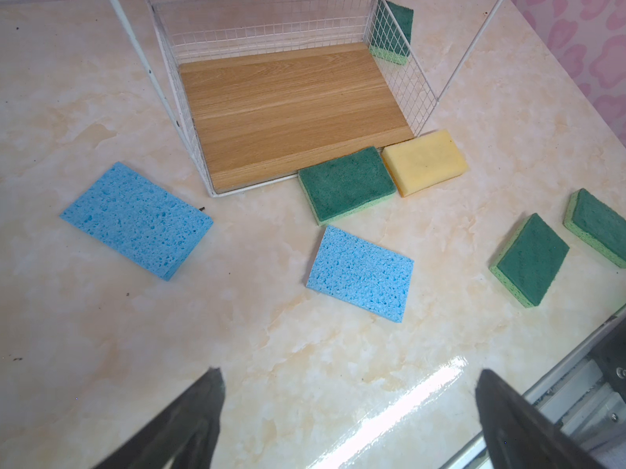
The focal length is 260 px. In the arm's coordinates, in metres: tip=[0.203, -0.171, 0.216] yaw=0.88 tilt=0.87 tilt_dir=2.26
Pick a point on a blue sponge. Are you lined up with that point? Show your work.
Blue sponge: at (126, 210)
Going straight down, the gripper lands at: (307, 358)
Gap right in the image ≈ -0.200 m
Gap up in the image ≈ 0.137 m
Image right, in the arm's axes = (cos(yaw), sin(yaw)) = (cos(0.88), sin(0.88)) = (0.637, 0.771)
Image up, in the arm's axes = (-sin(yaw), cos(yaw)) = (-0.771, 0.637)
Move = gap right × image right + gap up × image up = -0.200 × (0.637, 0.771) + 0.137 × (-0.771, 0.637) = (-0.233, -0.067) m
Target = tip + move = (0.203, -0.171) + (-0.233, -0.067) = (-0.030, -0.238) m
Distance to move = √((-0.233)² + (-0.067)²) = 0.242 m
Lined up (within 0.02 m)? 0.242 ≥ 0.02, so no
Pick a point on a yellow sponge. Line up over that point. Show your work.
Yellow sponge: at (426, 160)
Going straight down, the gripper lands at: (307, 358)
Gap right in the image ≈ 0.155 m
Gap up in the image ≈ 0.246 m
Image right, in the arm's axes = (cos(yaw), sin(yaw)) = (cos(0.88), sin(0.88)) = (0.637, 0.771)
Image up, in the arm's axes = (-sin(yaw), cos(yaw)) = (-0.771, 0.637)
Move = gap right × image right + gap up × image up = 0.155 × (0.637, 0.771) + 0.246 × (-0.771, 0.637) = (-0.091, 0.276) m
Target = tip + move = (0.203, -0.171) + (-0.091, 0.276) = (0.112, 0.105) m
Distance to move = √((-0.091)² + 0.276²) = 0.291 m
Lined up already (within 0.02 m)? 0.291 ≥ 0.02, so no
